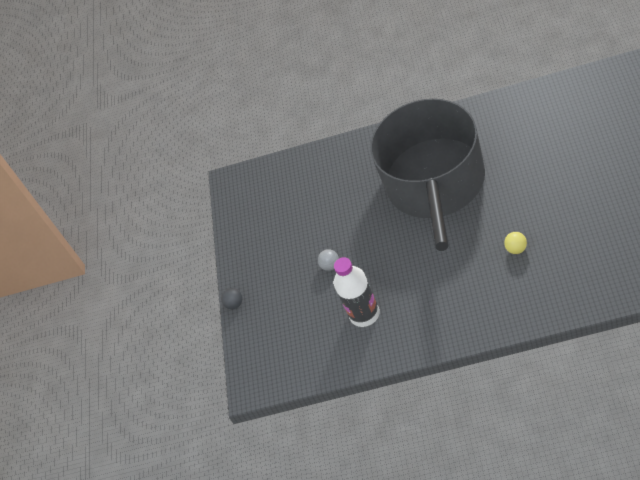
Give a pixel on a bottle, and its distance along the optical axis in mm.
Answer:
(355,293), 1974 mm

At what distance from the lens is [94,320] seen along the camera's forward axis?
3401mm

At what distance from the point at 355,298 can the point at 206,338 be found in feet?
4.379

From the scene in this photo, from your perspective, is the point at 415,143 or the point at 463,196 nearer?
the point at 463,196

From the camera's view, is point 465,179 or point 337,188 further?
point 337,188

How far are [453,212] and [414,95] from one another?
4.870ft

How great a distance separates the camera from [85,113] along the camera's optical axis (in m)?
3.948

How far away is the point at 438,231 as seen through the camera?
1.959 meters

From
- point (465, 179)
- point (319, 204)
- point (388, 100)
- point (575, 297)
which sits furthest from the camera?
point (388, 100)

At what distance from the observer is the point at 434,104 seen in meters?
2.184

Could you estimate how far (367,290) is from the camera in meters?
1.995

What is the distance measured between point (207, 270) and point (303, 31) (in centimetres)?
97.7

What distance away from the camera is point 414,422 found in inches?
114.96

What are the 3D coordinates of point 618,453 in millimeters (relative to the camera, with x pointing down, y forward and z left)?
(506, 2726, -708)

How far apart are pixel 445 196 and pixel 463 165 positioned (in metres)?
0.071

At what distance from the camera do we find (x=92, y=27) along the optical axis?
13.823 ft

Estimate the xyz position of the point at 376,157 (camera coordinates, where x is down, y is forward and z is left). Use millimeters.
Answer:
(-156, 2171, -107)

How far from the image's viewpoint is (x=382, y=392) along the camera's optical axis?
299.6 centimetres
